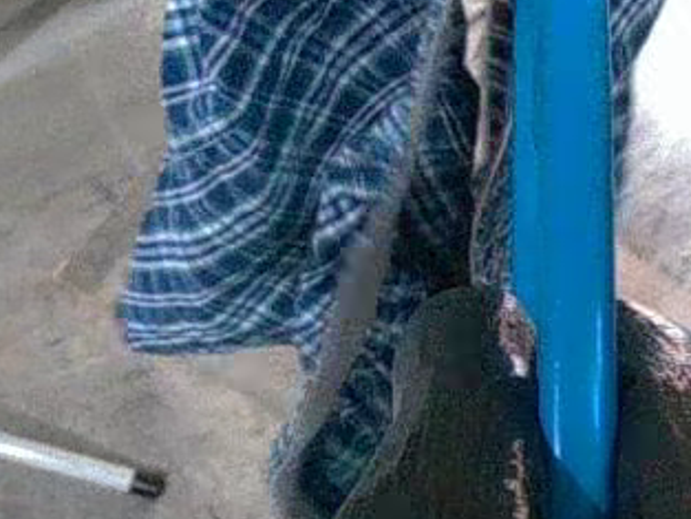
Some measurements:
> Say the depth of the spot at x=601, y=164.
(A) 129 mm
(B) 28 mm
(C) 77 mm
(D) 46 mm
(C)
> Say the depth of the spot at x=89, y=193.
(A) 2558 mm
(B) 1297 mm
(B)
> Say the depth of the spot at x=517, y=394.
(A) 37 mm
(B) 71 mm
(B)
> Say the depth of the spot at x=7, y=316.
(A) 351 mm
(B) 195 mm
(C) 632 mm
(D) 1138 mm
(D)
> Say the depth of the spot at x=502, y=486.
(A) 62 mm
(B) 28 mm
(A)
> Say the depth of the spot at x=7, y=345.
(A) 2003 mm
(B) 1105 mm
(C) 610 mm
(B)
